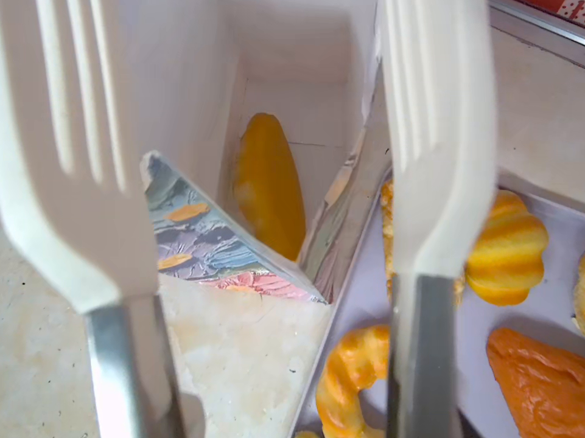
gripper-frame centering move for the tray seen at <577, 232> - Right 10 in, down 4 in.
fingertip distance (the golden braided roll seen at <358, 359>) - 10 in.
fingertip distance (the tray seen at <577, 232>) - 14 in.
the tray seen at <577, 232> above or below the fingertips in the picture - Above.
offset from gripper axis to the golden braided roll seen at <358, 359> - Right 2 in, down 7 in.
